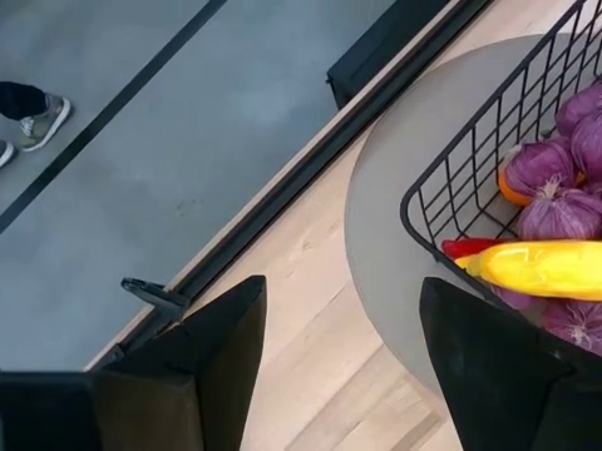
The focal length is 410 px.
### Work out how far left or right the banana at 586,268 is from the claw. [meters] No need to be exact.
Right 0.15 meters

### How far ahead of your fingertips is the banana at 586,268, counting only the way the gripper faces in meters? No need to be exact.
~0.11 meters

